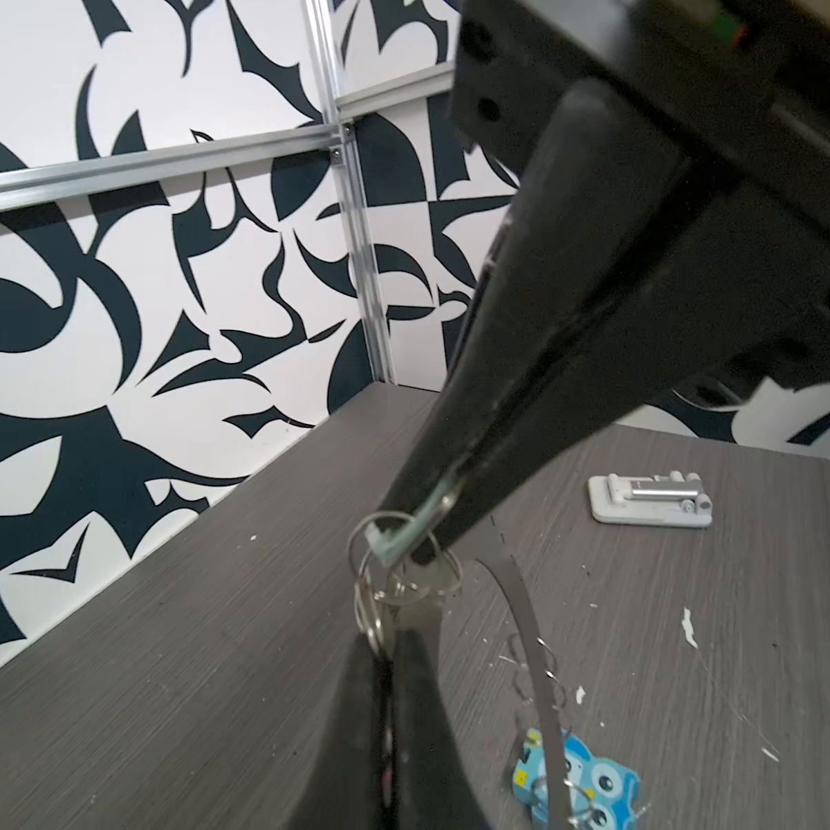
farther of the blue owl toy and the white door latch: white door latch
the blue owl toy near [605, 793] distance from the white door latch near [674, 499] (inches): 11.3
